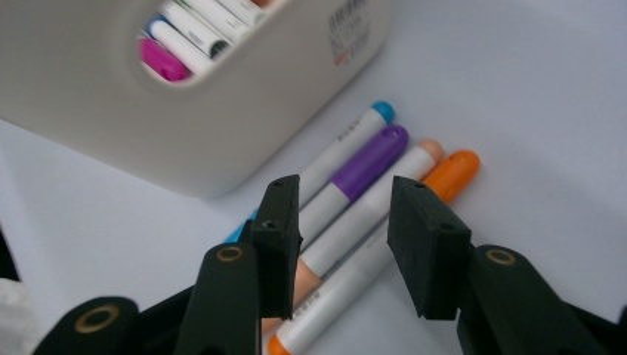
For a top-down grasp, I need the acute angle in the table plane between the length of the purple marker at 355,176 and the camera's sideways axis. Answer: about 43 deg
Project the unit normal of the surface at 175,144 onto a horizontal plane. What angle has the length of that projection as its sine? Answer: about 86 deg
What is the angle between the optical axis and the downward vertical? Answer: about 24 deg
